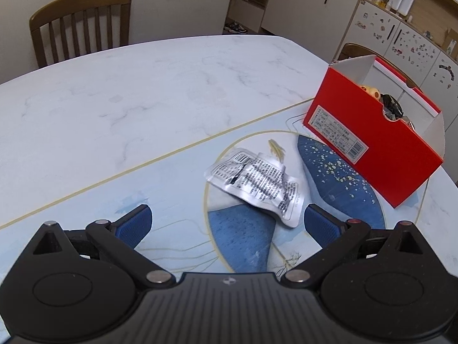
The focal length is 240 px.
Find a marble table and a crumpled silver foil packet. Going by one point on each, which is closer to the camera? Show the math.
Marble table: at (120, 97), depth: about 31.6 cm
Crumpled silver foil packet: at (258, 181), depth: about 24.7 cm
Compare the depths: 24.7 < 31.6
Closer to the camera: crumpled silver foil packet
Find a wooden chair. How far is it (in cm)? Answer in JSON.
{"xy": [83, 2], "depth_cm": 65.6}
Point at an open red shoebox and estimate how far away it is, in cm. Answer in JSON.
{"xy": [376, 132], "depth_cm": 27.1}
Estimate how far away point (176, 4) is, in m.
0.99
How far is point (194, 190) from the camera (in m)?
0.24
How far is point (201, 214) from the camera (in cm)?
22.5
